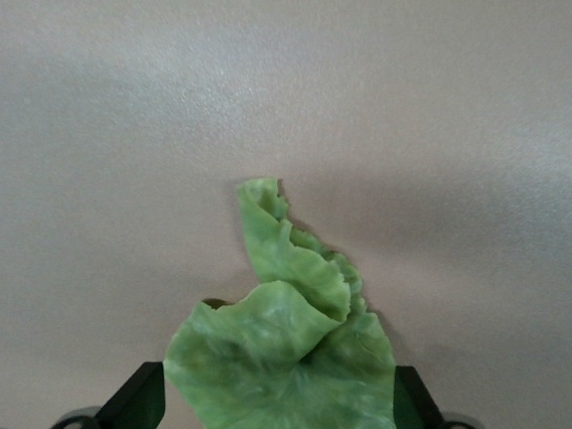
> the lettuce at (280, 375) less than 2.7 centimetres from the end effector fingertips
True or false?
True.
